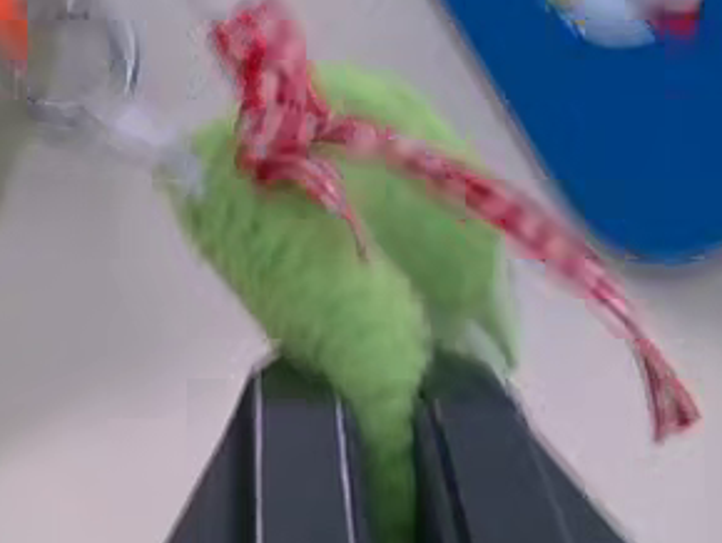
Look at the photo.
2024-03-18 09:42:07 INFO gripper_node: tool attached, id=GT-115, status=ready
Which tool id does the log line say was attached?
The attached tool id is GT-115.
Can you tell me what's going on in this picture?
A dark two-fingered gripper is around a fuzzy green object with a red and white cord, on a pale surface with a blue item nearby.
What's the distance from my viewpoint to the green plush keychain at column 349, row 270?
Approximately 8.5 cm
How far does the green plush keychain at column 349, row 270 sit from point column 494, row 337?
Approximately 2.4 cm
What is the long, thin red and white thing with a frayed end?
A braided cord or ribbon
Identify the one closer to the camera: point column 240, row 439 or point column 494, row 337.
Point column 240, row 439
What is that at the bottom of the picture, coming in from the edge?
Those are the dark gray jaws of a gripper.
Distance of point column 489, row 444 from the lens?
Approximately 7.4 cm
